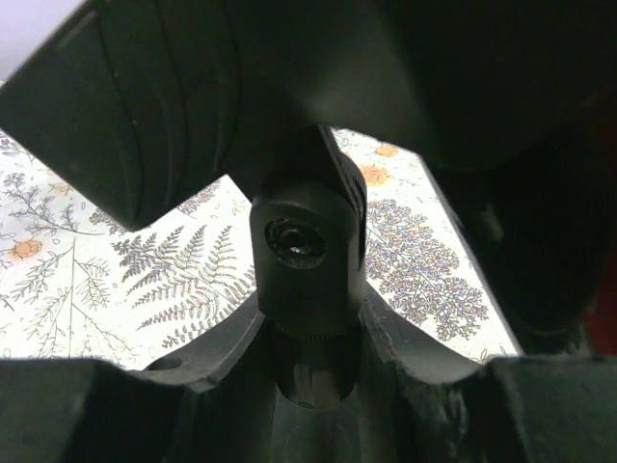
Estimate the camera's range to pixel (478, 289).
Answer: 27.9 cm
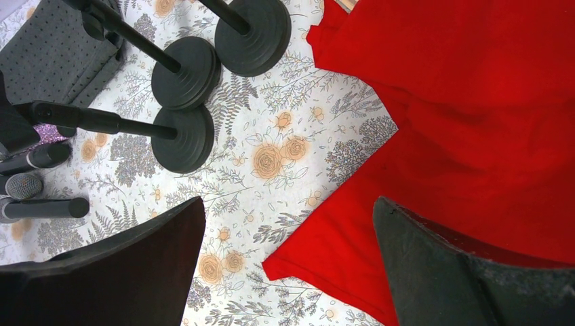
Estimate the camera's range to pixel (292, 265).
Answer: 34.8 cm
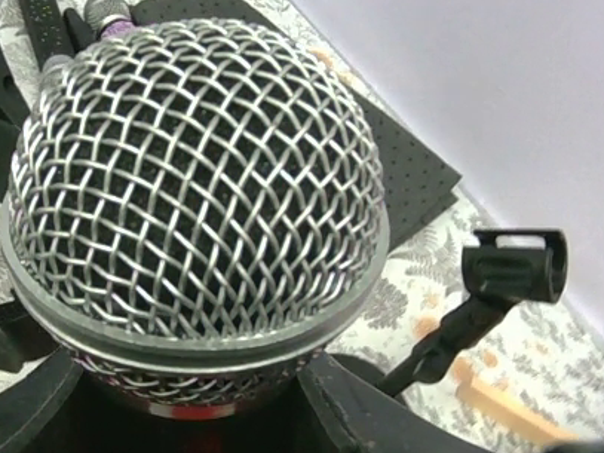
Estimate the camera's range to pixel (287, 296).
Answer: 8.1 cm
